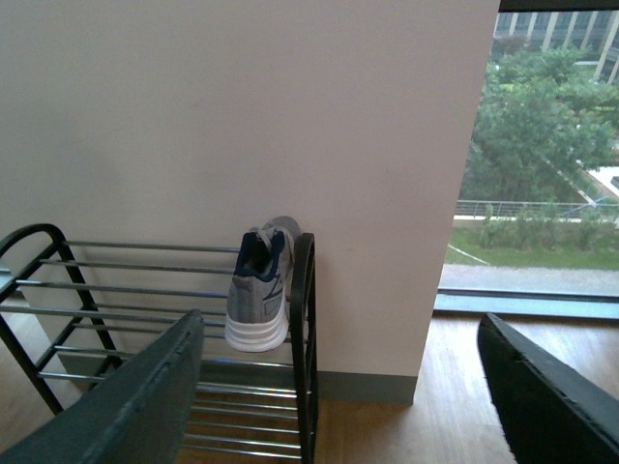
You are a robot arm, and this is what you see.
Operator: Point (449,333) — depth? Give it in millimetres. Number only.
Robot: 1207
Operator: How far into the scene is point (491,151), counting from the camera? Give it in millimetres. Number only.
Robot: 1017
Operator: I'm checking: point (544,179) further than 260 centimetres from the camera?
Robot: no
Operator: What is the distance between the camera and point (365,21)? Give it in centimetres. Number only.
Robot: 51.0
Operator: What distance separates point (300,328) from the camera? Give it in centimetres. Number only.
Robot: 53.8
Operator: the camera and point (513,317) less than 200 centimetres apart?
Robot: yes
